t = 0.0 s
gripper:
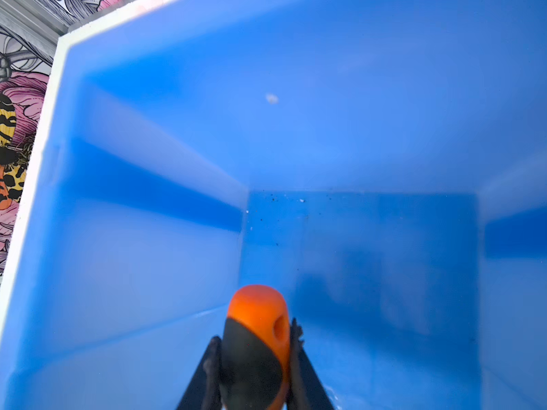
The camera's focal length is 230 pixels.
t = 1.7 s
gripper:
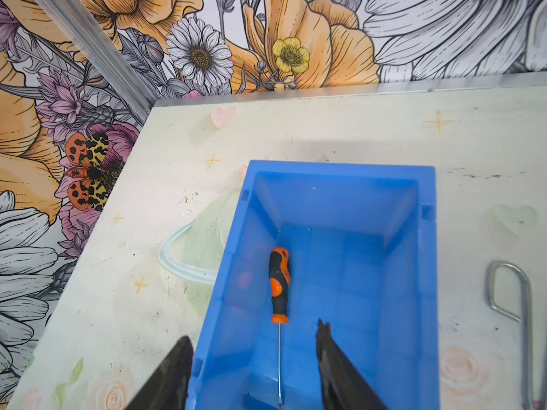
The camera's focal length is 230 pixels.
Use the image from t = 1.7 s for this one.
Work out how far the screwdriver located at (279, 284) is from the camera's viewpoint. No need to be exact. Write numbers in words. twenty-six centimetres
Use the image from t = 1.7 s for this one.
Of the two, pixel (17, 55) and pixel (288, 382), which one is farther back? pixel (17, 55)
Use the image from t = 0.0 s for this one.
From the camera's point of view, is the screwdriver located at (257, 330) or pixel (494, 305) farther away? pixel (494, 305)
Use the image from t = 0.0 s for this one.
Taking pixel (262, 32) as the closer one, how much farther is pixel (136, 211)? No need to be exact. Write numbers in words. three centimetres
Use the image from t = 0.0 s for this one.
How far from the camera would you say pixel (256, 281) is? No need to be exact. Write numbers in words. fifteen centimetres
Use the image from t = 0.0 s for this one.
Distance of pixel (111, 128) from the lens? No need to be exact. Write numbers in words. eight centimetres
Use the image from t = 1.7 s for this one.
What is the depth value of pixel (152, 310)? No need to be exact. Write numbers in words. thirty centimetres
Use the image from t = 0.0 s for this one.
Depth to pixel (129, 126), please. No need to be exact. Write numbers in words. nine centimetres
